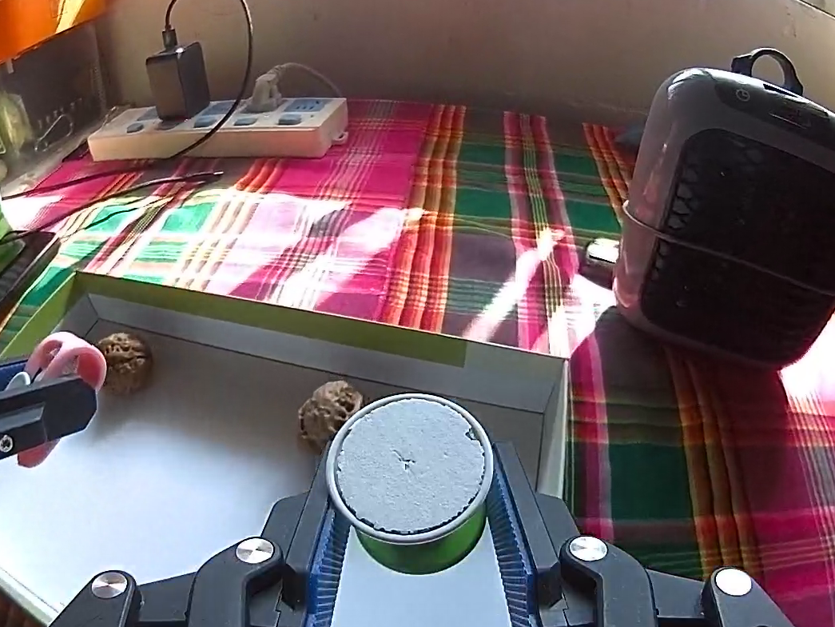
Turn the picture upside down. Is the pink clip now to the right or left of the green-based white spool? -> Right
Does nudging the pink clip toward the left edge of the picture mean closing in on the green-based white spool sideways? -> No
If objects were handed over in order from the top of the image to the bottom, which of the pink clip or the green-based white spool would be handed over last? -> The green-based white spool
